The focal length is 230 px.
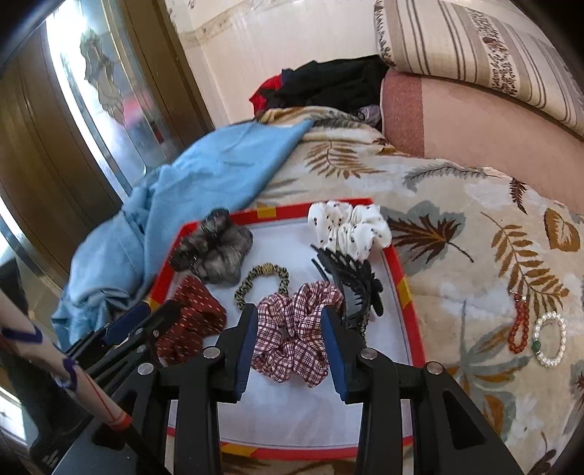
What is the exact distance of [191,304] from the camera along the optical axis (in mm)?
195

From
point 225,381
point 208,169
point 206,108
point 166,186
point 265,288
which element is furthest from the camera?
point 206,108

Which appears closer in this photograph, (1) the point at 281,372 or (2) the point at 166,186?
(1) the point at 281,372

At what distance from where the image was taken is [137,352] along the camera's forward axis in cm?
9.6

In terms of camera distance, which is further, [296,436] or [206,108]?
[206,108]

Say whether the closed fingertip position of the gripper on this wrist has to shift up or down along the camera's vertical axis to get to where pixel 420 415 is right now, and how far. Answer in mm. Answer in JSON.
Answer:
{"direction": "down", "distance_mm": 19}

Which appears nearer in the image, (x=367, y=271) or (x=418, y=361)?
(x=418, y=361)

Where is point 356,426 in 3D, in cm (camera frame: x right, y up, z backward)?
(5.3, -13.4, -12.8)

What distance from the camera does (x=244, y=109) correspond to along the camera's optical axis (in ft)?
3.027

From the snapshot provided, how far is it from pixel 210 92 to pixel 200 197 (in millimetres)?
870

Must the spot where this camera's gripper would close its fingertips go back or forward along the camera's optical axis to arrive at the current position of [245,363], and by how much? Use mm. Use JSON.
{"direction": "back", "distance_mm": 46}

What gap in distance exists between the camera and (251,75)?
741 millimetres

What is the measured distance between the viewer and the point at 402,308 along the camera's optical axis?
180 mm

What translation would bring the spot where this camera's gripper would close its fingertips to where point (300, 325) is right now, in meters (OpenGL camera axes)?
(0.008, -0.015, -0.024)

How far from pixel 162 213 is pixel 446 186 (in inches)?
18.99

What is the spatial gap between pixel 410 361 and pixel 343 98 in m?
0.591

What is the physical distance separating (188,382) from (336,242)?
0.637 ft

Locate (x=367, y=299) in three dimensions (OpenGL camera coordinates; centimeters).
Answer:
(6.3, -3.7, -16.9)

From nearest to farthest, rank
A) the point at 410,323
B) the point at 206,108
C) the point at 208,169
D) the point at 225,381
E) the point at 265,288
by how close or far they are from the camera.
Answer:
the point at 225,381, the point at 410,323, the point at 265,288, the point at 208,169, the point at 206,108

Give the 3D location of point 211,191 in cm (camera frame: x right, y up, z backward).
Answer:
(-14.5, 11.5, -39.6)

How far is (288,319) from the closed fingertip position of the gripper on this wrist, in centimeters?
4.0

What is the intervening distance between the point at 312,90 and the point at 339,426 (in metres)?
0.711

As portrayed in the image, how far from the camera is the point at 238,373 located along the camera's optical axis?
0.073 metres

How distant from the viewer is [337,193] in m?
0.328

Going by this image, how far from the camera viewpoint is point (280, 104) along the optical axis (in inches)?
22.67

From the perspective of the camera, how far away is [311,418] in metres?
0.140

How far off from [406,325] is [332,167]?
0.304m
